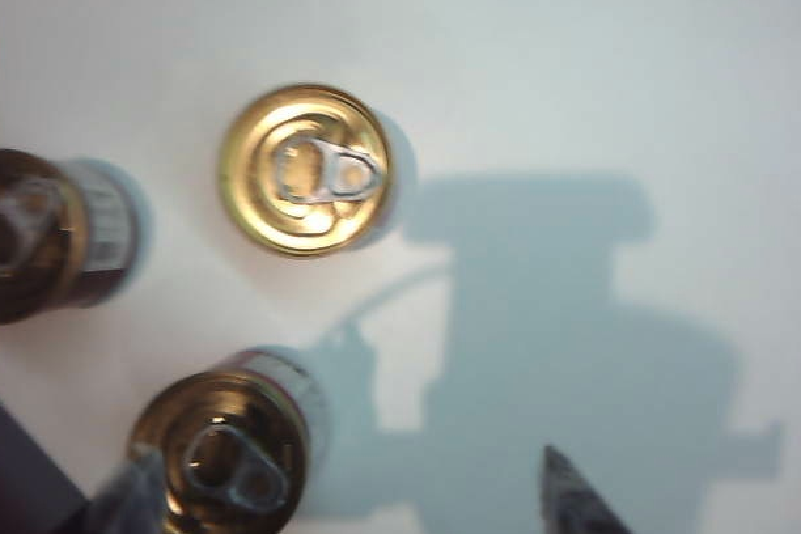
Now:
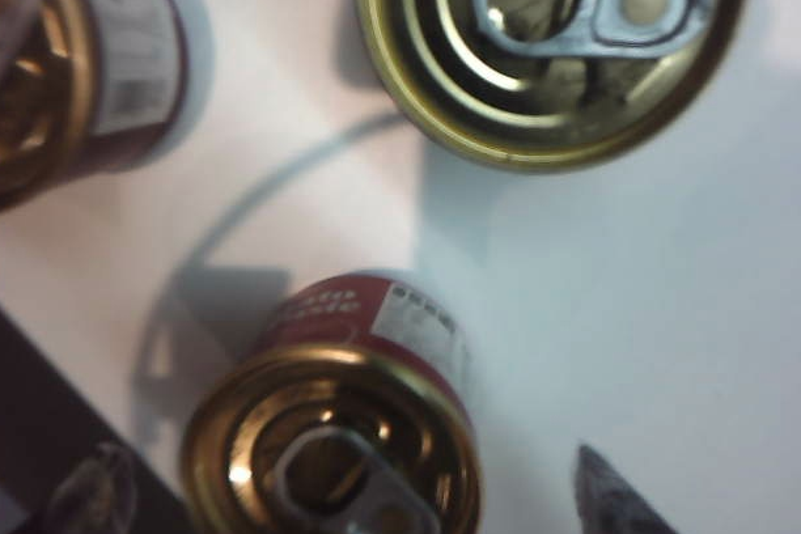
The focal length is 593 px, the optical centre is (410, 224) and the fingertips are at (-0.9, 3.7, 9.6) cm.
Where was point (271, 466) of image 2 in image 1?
[181, 457]
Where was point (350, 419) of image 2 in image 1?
[229, 420]
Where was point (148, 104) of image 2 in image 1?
[114, 256]
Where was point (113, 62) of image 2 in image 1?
[96, 232]
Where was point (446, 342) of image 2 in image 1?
[297, 380]
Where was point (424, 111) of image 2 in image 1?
[259, 234]
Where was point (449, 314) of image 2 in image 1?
[303, 370]
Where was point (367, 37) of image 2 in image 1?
[227, 202]
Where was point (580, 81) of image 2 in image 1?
[331, 214]
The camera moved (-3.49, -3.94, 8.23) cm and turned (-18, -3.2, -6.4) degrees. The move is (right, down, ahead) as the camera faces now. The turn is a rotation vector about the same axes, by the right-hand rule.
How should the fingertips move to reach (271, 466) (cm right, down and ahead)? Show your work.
In image 1: (181, 457)
Lens distortion: small
Without the rotation = (181, 457) rotated by (18, 3.2, 6.4) degrees = (219, 235)
Shift in y = 235 − 466 = -231 px
Pixels from centre = 235 − 224 = 11 px
Depth = (focal length × move down − pixels from centre × move ahead) / shift = (593 × (-3.94) − 11 × 8.23) / (-231) = (-2336.42 − 90.53) / (-231) = -2426.95 / (-231) = 10.5 cm
Right of the camera = (x − centre x) × depth / focal length = (271 − 410) × 10.5 / 593 = -2.5 cm
Down from the camera = (y − centre y) × depth / focal length = (466 − 224) × 10.5 / 593 = 4.3 cm
From the fingertips = (right, down, depth) − fingertips = (-2.5, 4.3, 10.5) − (-0.9, 3.7, 9.6) = (-1.6, 0.6, 0.9) cm
Would closing now pinch that exact spot? yes
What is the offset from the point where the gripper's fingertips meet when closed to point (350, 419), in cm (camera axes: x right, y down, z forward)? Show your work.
In image 1: (229, 420)
Lens distortion: small
Without the rotation = (229, 420) rotated by (18, 3.2, 6.4) degrees = (263, 208)
Shift in y = 208 − 419 = -211 px
Pixels from centre = 208 − 224 = -16 px
Depth = (focal length × move down − pixels from centre × move ahead) / shift = (593 × (-3.94) − (-16) × 8.23) / (-211) = (-2336.42 − (-131.68)) / (-211) = -2204.74 / (-211) = 10.4 cm
Right of the camera = (x − centre x) × depth / focal length = (350 − 410) × 10.4 / 593 = -1.1 cm
Down from the camera = (y − centre y) × depth / focal length = (419 − 224) × 10.4 / 593 = 3.4 cm
From the fingertips = (right, down, depth) − fingertips = (-1.1, 3.4, 10.4) − (-0.9, 3.7, 9.6) = (-0.2, -0.3, 0.8) cm
Would closing now pinch that exact spot? maybe
